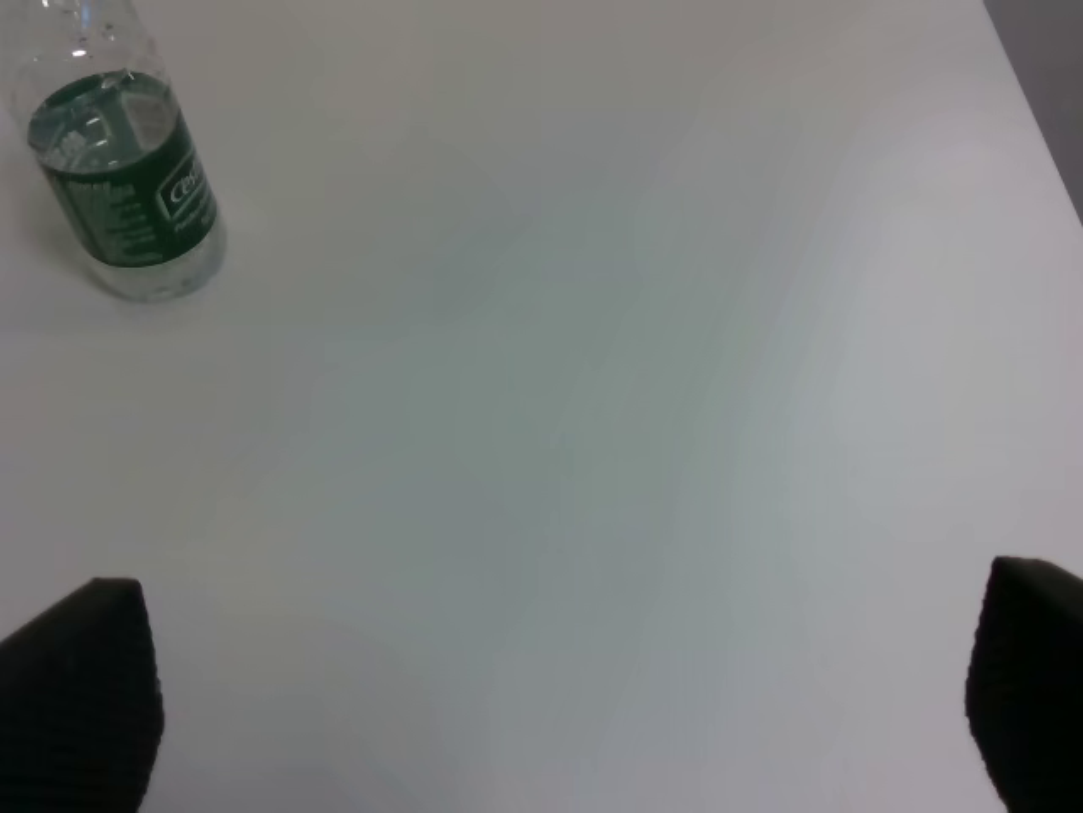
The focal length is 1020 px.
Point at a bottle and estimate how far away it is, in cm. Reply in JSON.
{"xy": [85, 83], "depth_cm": 36.9}
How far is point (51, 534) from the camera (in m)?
0.377
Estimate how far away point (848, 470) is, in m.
0.397
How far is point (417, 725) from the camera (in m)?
0.337
